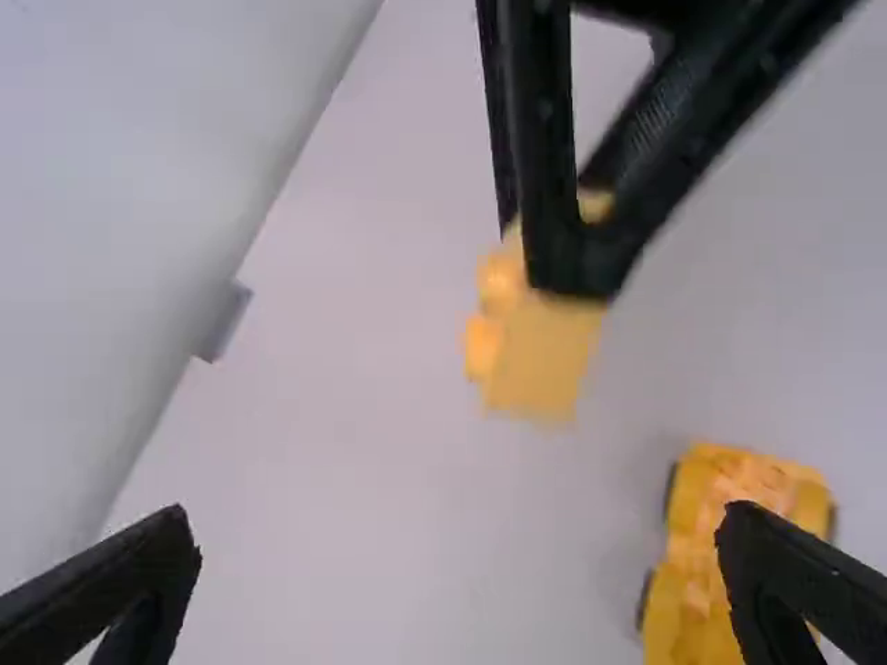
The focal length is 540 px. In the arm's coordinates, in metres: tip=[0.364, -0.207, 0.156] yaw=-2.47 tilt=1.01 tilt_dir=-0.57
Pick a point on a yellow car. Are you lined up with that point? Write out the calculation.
Yellow car: pixel (685, 626)
Spot straight below the gripper: (654, 580)
Offset right in the picture ≈ 0.013 m
Offset up in the picture ≈ -0.018 m
Picture right, in the arm's axes = (cos(yaw), sin(yaw)) = (cos(-2.47), sin(-2.47)) = (-0.783, -0.622)
Picture up, in the arm's axes = (-sin(yaw), cos(yaw)) = (0.622, -0.783)
Move = offset right · picture right + offset up · picture up = 0.013 · (-0.783, -0.622) + (-0.018) · (0.622, -0.783) = (-0.021, 0.006) m
Target = tip + move = (0.364, -0.207) + (-0.021, 0.006) = (0.343, -0.201) m
Distance to move = √((-0.021)² + 0.006²) = 0.022 m
Lined up (within 0.02 m)? 0.022 ≥ 0.02, so no
